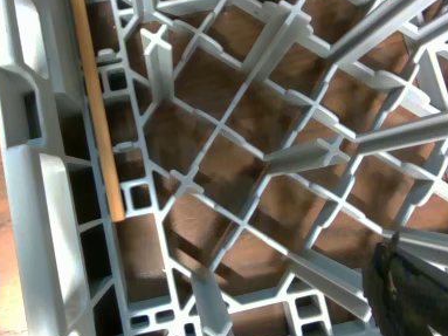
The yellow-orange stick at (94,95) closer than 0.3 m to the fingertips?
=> Yes.
